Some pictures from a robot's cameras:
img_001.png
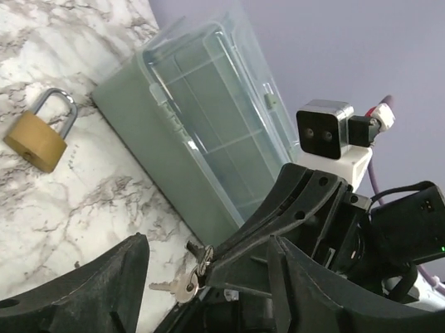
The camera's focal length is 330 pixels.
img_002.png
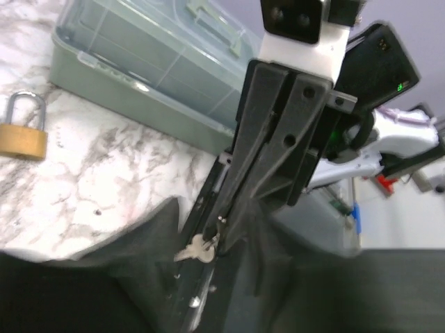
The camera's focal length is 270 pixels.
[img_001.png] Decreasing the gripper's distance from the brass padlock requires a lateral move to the left.
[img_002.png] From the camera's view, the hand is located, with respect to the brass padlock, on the right.
